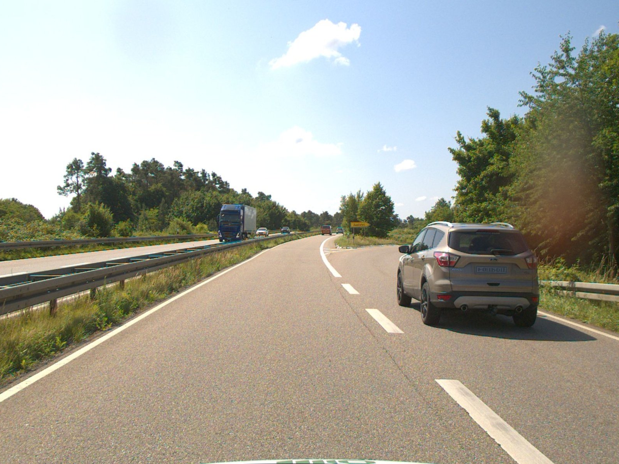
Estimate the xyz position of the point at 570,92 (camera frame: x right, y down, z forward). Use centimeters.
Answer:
(1035, -528, 2503)

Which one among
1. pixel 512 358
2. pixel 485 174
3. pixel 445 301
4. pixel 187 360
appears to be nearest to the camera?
pixel 187 360

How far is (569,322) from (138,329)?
24.1ft

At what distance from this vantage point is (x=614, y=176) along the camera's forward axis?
24589 millimetres

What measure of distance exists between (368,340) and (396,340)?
395 mm

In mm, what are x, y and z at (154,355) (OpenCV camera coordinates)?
(-1891, 1444, 7579)

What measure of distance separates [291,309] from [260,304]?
3.36 feet

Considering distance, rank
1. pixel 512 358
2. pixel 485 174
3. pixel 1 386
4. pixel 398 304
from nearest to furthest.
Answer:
pixel 1 386
pixel 512 358
pixel 398 304
pixel 485 174

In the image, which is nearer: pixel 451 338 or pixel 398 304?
pixel 451 338

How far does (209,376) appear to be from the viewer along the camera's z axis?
21.7ft

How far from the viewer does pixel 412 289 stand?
40.3ft

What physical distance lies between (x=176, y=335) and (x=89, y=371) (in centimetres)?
241

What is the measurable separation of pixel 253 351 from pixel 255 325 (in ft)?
7.25

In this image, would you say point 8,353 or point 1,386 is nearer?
point 1,386

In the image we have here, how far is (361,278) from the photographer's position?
807 inches

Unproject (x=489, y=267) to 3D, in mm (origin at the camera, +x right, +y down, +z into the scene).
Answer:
(2639, 502, 9236)

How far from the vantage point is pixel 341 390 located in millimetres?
6120

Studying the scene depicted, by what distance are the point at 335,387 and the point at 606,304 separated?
7442mm

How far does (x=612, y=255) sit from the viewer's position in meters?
30.0

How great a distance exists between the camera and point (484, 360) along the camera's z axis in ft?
25.1

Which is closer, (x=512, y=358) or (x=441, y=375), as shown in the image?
(x=441, y=375)

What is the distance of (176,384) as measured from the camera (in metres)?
6.31

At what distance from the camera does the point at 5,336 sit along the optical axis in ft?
25.5
